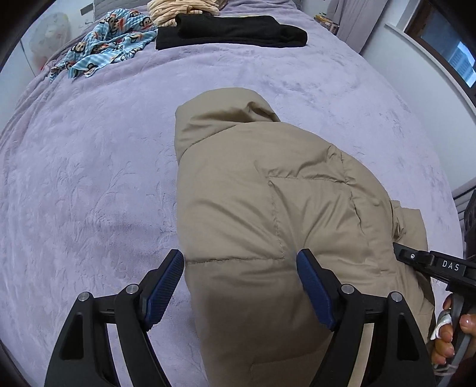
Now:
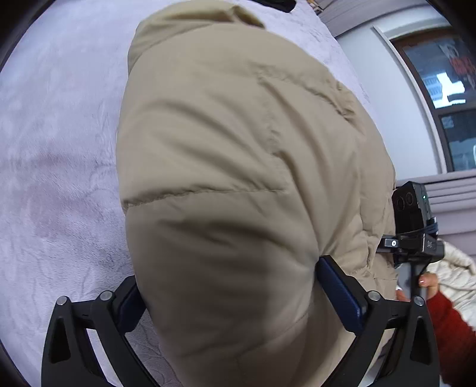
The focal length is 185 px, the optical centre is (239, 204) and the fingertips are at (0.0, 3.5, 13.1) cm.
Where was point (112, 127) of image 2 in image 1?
[169, 204]
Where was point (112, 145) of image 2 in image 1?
[171, 217]
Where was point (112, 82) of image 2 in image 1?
[164, 166]
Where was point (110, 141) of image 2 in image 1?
[169, 214]
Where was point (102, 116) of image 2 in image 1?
[160, 195]
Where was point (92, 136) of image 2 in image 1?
[155, 211]
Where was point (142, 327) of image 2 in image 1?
[190, 348]
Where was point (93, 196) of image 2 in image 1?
[160, 253]
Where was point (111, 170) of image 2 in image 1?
[172, 235]
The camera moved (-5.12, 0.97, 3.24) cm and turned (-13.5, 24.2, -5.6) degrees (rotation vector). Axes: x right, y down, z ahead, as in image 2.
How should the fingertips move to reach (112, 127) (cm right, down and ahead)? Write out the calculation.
Match in image 1: (169, 204)
Lens distortion: too large to triangulate
Depth by eye ≈ 12.3 cm
Right of the camera ≈ -11.2 cm
Down from the camera ≈ -6.7 cm
Offset = (right, down, depth) - fingertips = (-11.2, -6.7, 12.3) - (0.0, 3.5, 13.1) = (-11.2, -10.2, -0.8) cm
If I closed now, would that point be between the fingertips? no
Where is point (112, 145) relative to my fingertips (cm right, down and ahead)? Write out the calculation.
Match in image 1: (171, 217)
Lens distortion: too large to triangulate
Depth by eye ≈ 12.4 cm
Right of the camera ≈ -10.9 cm
Down from the camera ≈ -5.0 cm
Offset = (right, down, depth) - fingertips = (-10.9, -5.0, 12.4) - (0.0, 3.5, 13.1) = (-10.9, -8.5, -0.7) cm
If I closed now, would that point be between the fingertips? no
